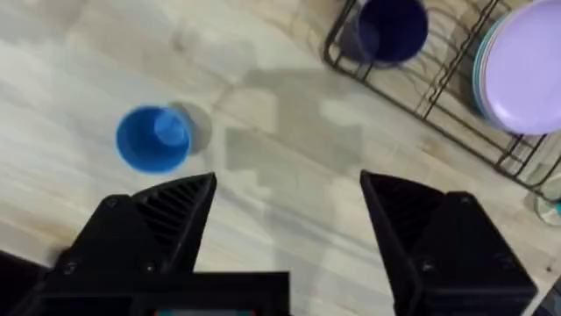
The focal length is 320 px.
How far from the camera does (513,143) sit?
50.6cm

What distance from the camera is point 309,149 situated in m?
0.469

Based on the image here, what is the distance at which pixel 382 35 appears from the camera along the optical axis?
413 millimetres

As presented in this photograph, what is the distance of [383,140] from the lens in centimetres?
48.0

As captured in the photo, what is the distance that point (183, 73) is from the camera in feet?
1.398

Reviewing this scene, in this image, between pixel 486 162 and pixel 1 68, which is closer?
pixel 1 68

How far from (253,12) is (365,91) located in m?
0.189

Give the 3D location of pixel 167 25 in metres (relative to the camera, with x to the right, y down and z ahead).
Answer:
(-0.150, -0.166, 0.413)

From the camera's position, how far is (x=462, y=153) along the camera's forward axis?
0.500 m

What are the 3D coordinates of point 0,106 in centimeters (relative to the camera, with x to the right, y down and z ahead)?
(-36.1, -6.0, 40.7)

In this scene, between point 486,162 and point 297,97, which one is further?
point 486,162

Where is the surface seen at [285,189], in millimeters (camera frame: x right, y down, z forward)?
(1, 53, 476)

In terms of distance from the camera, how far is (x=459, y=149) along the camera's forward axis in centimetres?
49.8

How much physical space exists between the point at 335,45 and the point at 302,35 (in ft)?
0.155

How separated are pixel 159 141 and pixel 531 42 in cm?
51.7

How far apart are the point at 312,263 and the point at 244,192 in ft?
0.522

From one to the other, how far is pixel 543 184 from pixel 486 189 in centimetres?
10.0

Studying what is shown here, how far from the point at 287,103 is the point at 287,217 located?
0.171 metres

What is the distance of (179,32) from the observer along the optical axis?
0.416 metres

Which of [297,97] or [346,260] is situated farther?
[346,260]

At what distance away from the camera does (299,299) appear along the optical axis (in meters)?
0.516
